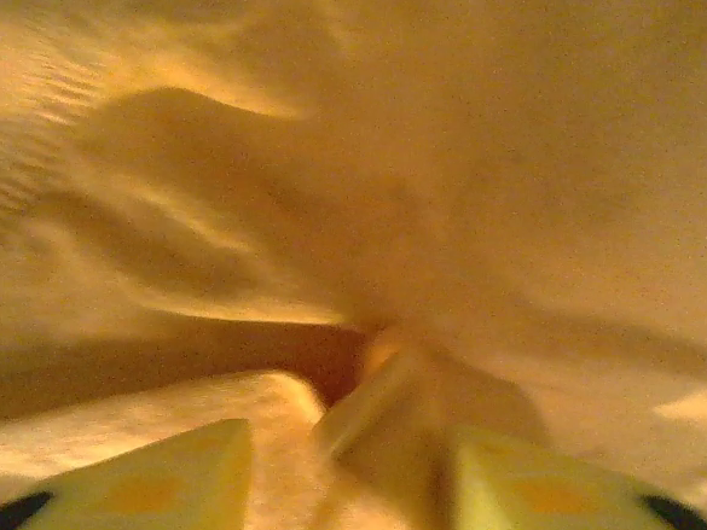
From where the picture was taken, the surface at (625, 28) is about 10.6 centimetres away.
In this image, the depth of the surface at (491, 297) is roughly 12.0 centimetres.
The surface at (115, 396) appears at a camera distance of 10.2 centimetres.
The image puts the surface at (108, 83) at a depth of 8.4 centimetres.
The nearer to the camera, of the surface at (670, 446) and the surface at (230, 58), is the surface at (230, 58).
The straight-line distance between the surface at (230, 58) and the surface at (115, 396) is 7.4 centimetres.
